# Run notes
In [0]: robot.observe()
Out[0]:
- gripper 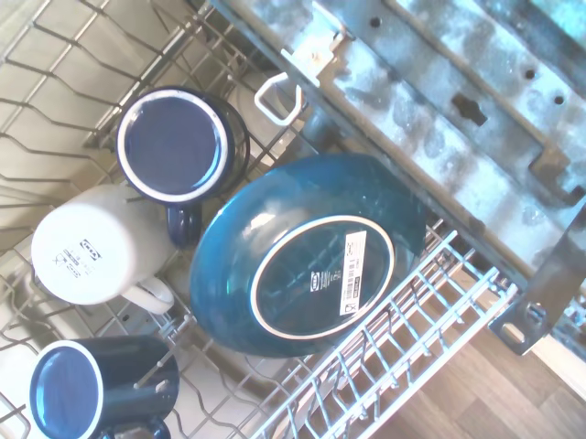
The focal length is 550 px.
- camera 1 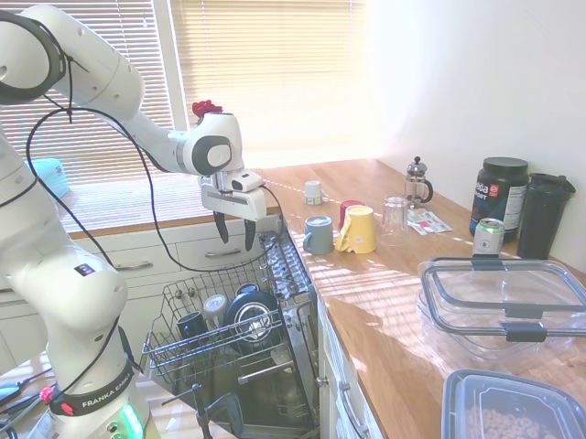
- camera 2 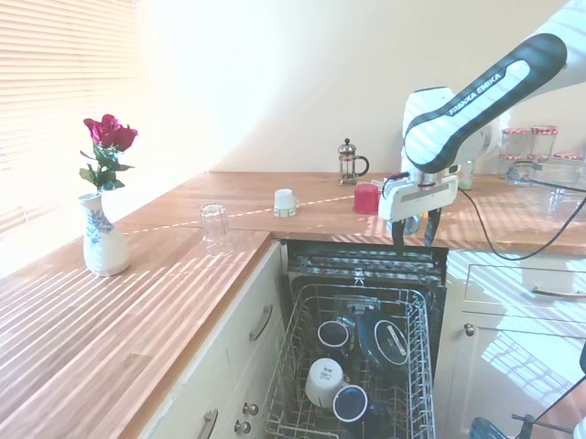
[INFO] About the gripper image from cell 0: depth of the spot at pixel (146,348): 49.2 cm
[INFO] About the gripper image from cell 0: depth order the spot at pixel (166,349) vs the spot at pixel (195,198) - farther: The spot at pixel (166,349)
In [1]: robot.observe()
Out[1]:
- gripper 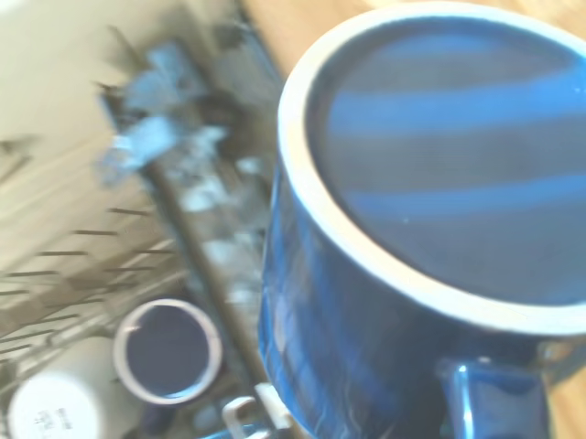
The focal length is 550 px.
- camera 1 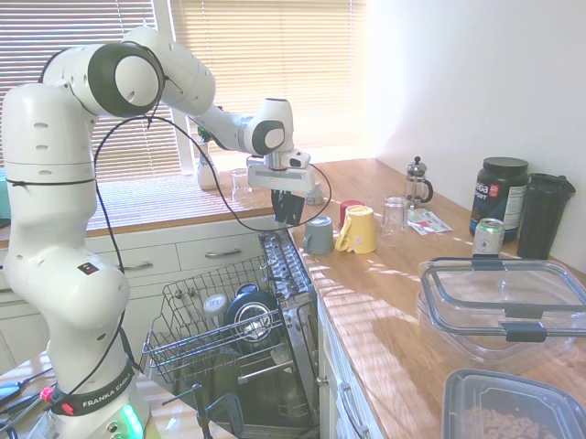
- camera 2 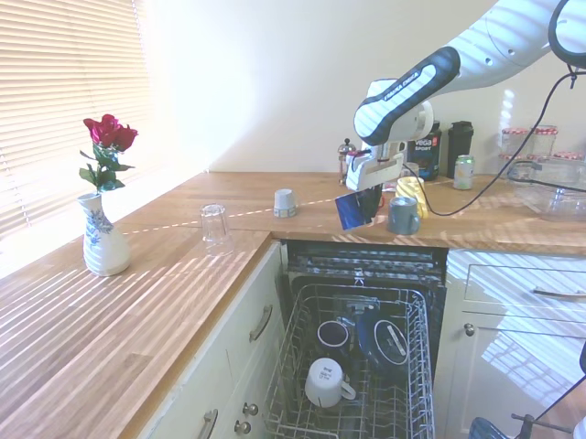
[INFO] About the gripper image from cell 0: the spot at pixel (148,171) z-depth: 43.1 cm
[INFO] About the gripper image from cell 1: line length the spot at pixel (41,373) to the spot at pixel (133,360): 8.6 cm
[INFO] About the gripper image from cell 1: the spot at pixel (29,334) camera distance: 50.3 cm
